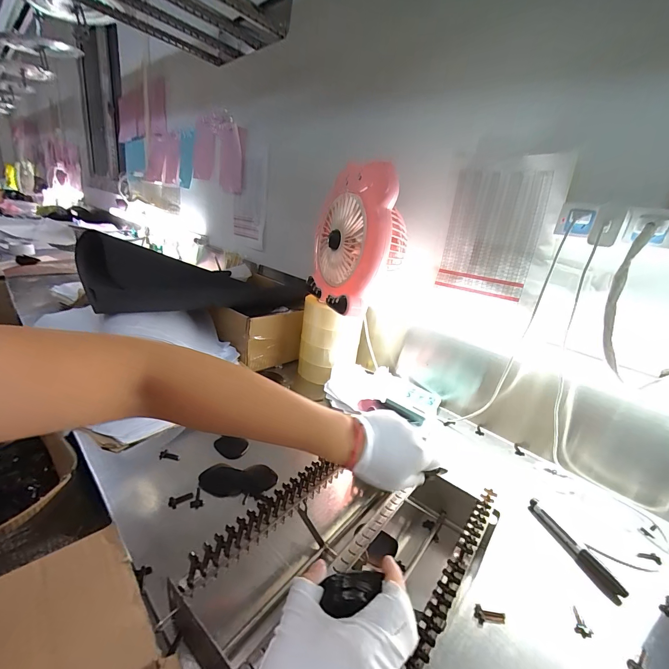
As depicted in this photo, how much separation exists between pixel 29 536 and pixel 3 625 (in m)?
0.181

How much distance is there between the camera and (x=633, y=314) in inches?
20.28

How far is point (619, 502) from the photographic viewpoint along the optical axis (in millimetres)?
537

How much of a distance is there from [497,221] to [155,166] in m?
1.566

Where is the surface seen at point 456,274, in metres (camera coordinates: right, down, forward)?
(0.243, -0.120, 0.677)

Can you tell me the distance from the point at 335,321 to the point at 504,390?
0.374 meters

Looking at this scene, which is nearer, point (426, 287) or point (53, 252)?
point (426, 287)

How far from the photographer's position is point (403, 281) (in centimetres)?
73.1

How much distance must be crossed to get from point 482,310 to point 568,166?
269mm

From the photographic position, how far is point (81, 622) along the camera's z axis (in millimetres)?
290

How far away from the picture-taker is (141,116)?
1.670m

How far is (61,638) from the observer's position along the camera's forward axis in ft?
0.921

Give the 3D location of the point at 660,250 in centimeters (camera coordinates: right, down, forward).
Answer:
(45.4, -11.7, 47.5)

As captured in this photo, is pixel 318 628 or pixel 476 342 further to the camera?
pixel 476 342

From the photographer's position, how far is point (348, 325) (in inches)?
27.72

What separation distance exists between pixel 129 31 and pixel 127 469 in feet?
6.240

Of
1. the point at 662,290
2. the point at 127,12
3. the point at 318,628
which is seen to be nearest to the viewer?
the point at 318,628

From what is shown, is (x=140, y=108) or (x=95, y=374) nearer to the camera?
(x=95, y=374)

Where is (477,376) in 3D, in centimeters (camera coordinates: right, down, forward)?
(31.1, 9.1, 74.3)

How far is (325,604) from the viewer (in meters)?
0.244

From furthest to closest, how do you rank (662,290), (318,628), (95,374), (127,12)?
1. (127,12)
2. (662,290)
3. (95,374)
4. (318,628)

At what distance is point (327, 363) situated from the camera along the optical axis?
76.8cm

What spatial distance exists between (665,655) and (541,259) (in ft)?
1.747
